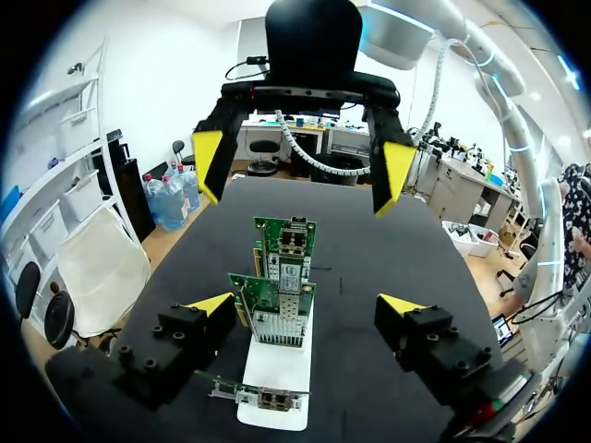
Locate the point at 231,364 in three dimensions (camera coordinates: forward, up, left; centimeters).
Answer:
(18.9, -17.7, 9.4)

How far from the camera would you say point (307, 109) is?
0.452ft

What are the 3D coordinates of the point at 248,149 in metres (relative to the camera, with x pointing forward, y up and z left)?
(2.968, 1.277, 0.927)

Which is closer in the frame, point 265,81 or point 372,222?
point 265,81

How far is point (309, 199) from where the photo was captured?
545 mm

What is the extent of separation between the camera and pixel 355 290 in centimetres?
30.5

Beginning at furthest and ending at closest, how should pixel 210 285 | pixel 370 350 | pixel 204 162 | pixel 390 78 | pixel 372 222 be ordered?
pixel 390 78 → pixel 372 222 → pixel 210 285 → pixel 370 350 → pixel 204 162

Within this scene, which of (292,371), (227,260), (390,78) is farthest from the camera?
(390,78)

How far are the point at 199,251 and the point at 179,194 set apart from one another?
1474 millimetres

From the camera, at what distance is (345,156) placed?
2.50 metres

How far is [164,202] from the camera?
1.40 metres

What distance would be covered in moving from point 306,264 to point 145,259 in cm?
83.9

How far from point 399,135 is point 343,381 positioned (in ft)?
0.87

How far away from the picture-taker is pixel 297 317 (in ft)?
0.53

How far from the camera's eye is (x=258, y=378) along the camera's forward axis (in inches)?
6.85

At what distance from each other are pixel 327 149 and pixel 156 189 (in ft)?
6.70

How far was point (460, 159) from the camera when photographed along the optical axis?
6.498 ft

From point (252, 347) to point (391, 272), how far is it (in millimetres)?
277

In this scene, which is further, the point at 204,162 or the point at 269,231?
the point at 269,231

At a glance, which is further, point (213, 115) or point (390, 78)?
point (390, 78)

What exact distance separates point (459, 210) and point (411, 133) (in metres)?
1.09

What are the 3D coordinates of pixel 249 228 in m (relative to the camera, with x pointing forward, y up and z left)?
(0.420, -0.006, 0.121)

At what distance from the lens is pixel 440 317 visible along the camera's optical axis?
61 millimetres
